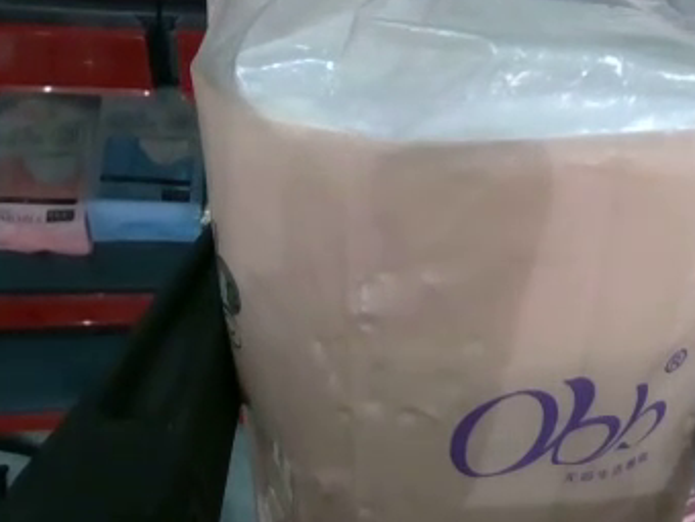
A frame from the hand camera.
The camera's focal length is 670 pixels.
From the lens, the point at (64, 166) is about seventy-eight centimetres away.
The depth of the point at (119, 170) is seventy-eight centimetres.
From the lens, the point at (93, 234) is about seventy-seven centimetres away.
In this image, the depth of the point at (129, 299) is roughly seventy-seven centimetres.
The camera's distance to the point at (156, 177) comes out to seventy-eight centimetres.
